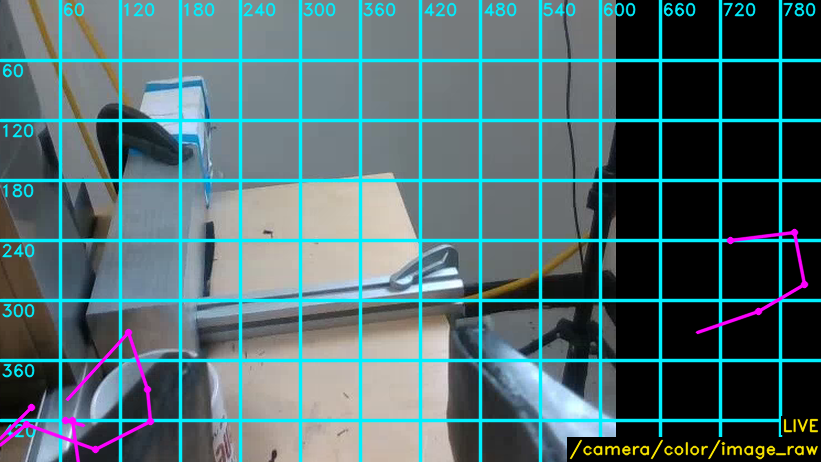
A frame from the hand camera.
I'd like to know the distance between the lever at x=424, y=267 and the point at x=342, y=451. 189 millimeters.
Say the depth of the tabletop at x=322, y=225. 749 millimeters.
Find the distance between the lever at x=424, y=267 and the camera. 609 millimeters.
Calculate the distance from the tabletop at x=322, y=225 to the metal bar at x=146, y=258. 228 millimeters.
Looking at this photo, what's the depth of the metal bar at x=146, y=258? 585 millimeters.
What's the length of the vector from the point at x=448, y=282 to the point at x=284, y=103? 782 millimeters.
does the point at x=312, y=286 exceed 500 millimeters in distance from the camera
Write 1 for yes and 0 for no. 1
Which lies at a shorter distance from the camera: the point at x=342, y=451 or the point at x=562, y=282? The point at x=342, y=451.
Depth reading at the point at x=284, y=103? 1307 millimeters.
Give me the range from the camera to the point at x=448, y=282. 603 millimeters.
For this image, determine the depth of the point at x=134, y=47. 1225 millimeters.
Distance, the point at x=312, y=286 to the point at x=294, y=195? 215 millimeters.
